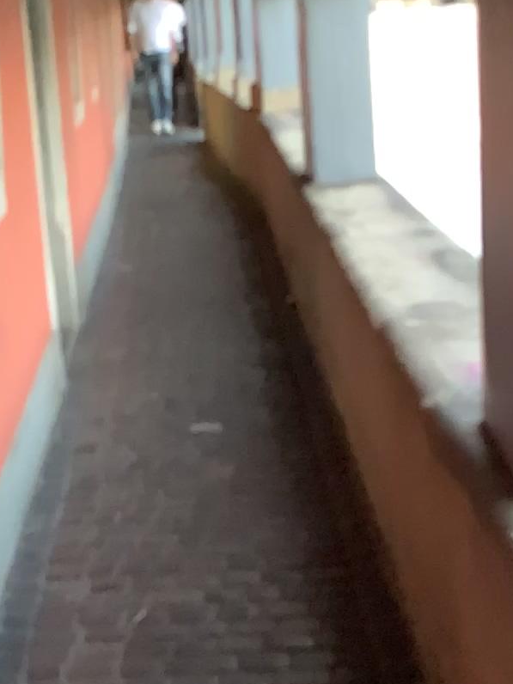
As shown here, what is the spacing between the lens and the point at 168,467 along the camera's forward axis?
168 inches

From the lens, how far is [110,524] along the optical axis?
378 cm

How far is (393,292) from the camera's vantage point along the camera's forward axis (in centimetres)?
401

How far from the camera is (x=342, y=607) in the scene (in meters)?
3.18

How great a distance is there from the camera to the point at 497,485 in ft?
7.11

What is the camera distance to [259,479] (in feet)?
13.5
